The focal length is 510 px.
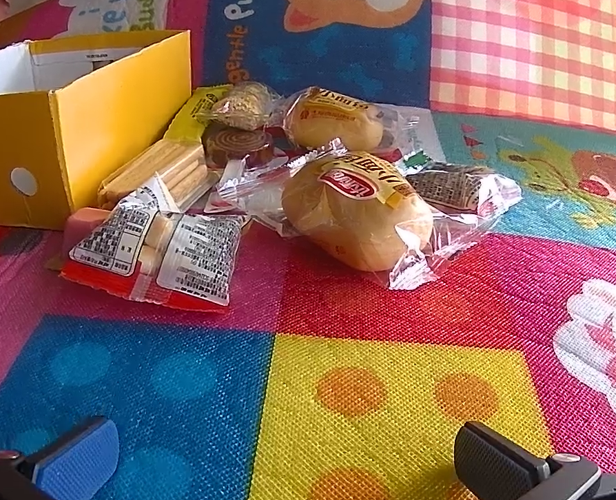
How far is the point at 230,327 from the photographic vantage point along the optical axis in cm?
19.5

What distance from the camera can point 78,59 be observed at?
382mm

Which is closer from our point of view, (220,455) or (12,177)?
(220,455)

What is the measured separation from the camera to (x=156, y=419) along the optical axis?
0.505 feet

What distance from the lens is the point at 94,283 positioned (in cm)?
19.2

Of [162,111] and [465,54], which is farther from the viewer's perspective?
[465,54]

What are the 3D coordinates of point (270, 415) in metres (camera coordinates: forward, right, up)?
(0.159, -0.012, -0.053)

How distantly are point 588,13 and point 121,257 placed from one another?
468 millimetres

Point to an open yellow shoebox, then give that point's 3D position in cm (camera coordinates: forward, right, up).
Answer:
(3, 149), at (22.5, -15.3, 5.5)

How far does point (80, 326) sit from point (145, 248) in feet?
0.134

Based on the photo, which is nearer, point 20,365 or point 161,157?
point 20,365

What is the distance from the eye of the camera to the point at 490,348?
0.625 ft

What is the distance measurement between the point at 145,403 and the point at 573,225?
0.850 feet

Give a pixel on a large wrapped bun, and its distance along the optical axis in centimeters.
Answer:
[358,214], 21.5 centimeters

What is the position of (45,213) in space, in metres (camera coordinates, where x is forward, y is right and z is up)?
(0.245, -0.137, 0.022)

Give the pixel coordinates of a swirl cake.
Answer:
(234, 145)

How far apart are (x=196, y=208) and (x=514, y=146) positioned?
0.834 ft

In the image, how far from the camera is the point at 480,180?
0.862ft

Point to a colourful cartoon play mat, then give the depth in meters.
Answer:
[382, 403], 0.165 meters

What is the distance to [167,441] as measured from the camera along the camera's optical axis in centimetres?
14.7

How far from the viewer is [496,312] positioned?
0.210 metres

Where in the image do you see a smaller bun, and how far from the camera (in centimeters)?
(334, 121), 32.9 centimeters

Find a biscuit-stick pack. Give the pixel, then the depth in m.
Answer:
[155,245], 0.201 m
